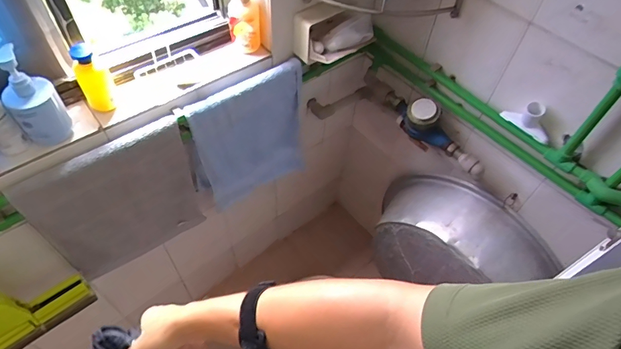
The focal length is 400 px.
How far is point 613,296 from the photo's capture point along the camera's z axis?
0.238 metres

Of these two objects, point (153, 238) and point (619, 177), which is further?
point (153, 238)

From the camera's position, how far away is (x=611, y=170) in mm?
842

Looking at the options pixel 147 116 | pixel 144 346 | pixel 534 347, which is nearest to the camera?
pixel 534 347

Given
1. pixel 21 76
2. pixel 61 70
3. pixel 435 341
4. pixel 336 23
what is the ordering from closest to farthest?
pixel 435 341 → pixel 21 76 → pixel 61 70 → pixel 336 23

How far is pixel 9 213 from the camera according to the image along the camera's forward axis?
727 millimetres

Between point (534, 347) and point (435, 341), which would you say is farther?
point (435, 341)

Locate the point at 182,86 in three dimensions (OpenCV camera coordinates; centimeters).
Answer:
(-26.8, -18.3, 83.4)

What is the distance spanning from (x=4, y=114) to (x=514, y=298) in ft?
2.509

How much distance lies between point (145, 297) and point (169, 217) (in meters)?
0.401

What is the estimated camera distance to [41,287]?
92.4 cm

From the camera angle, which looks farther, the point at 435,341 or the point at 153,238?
the point at 153,238

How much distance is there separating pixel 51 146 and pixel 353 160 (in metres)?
1.014

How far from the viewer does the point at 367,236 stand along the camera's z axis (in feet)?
5.606

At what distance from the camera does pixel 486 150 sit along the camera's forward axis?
0.979 m

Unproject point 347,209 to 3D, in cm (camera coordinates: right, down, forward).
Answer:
(15.7, 14.6, 168.1)

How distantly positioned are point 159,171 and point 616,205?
93.9 cm

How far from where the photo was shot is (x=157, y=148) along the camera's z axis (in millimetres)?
837

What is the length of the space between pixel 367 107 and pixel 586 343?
1.113m

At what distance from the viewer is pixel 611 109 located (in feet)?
2.273

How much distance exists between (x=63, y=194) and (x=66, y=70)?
0.231 metres

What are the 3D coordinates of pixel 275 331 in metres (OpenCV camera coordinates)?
(-0.034, 0.154, 0.392)

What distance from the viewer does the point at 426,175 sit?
1295 millimetres
